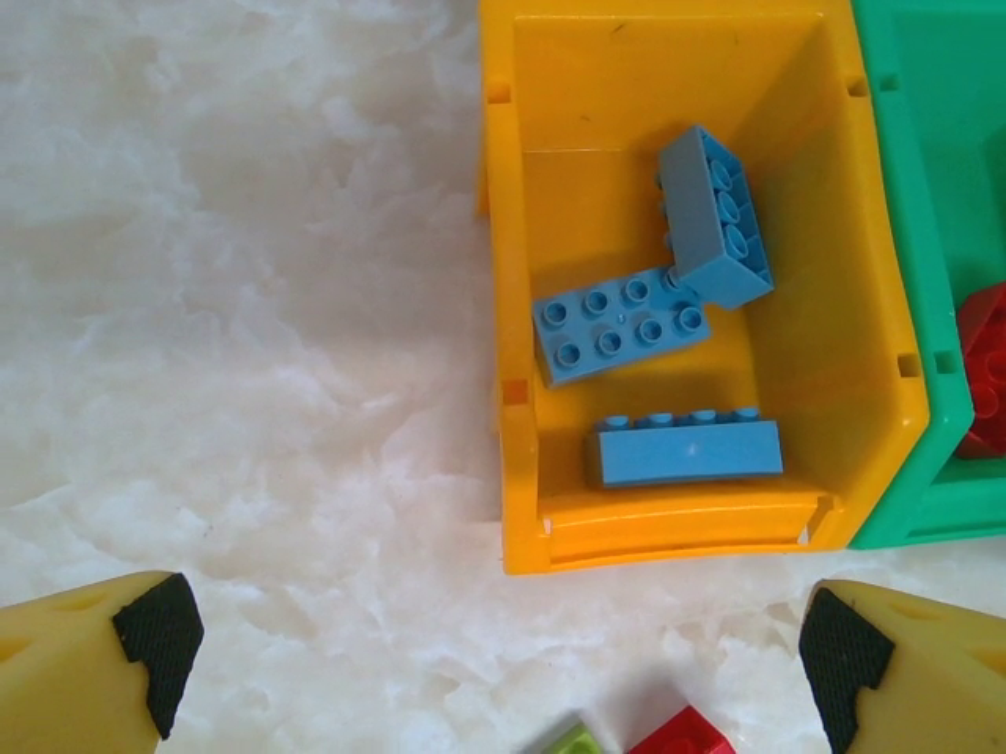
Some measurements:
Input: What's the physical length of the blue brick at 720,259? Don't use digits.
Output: Seven centimetres
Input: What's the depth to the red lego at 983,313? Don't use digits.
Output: Twenty-four centimetres
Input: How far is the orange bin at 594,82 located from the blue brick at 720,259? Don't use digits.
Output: Eight centimetres
